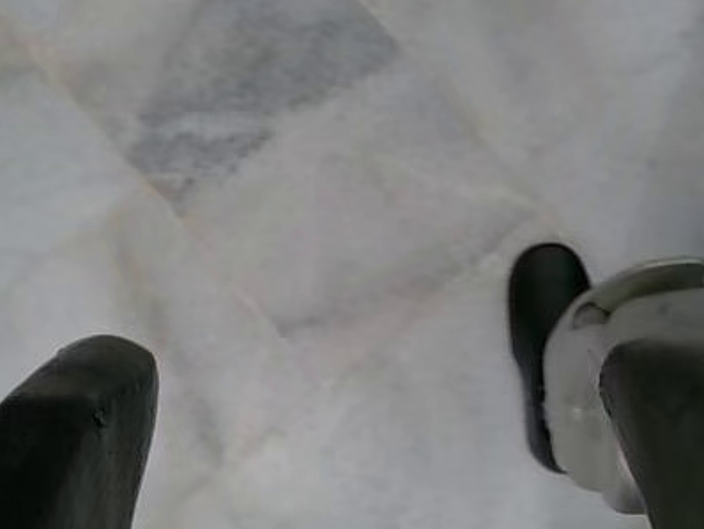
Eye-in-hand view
Does the spot at pixel 206,299 lie beyond 10 inches of the camera? Write 1 for yes and 0 for no.
1
Length of the straight line joining the spot at pixel 59,153 and the spot at pixel 206,299? In inches, please.
7.6
depth of the spot at pixel 36,59
In inches, please.
26.0
